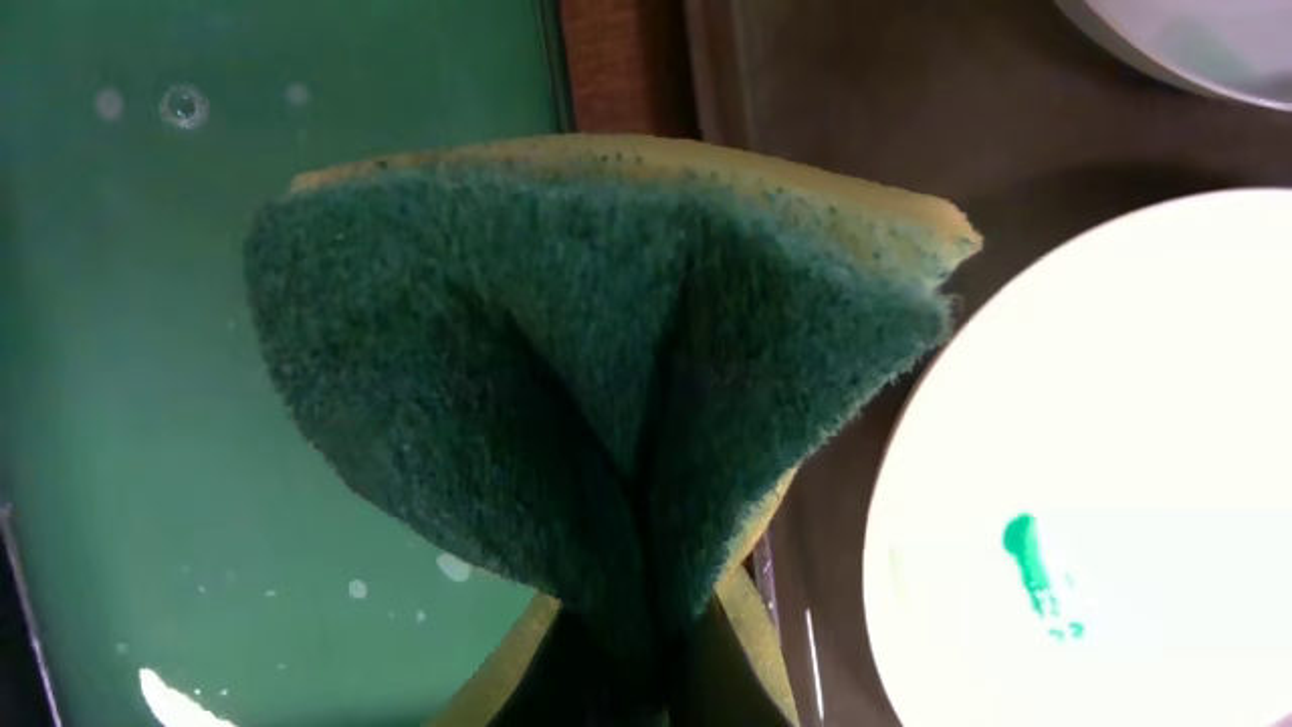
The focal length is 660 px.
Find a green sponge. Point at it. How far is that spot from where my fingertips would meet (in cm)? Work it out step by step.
Where the fingertips would meet: pixel (641, 596), depth ~ 9.5 cm
Green sponge: pixel (586, 322), depth ~ 6.6 cm
Forward = object depth - fingertip depth = 6.6 - 9.5 = -2.9 cm
Right of the fingertips ~ -0.5 cm
Down from the fingertips ~ -3.8 cm
Distance = sqrt(forward**2 + right**2 + down**2) = sqrt((-2.9)**2 + (-0.5)**2 + (-3.8)**2) = 4.8 cm
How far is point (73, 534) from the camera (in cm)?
18.8
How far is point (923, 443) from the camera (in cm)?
18.4
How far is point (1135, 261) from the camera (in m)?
0.179
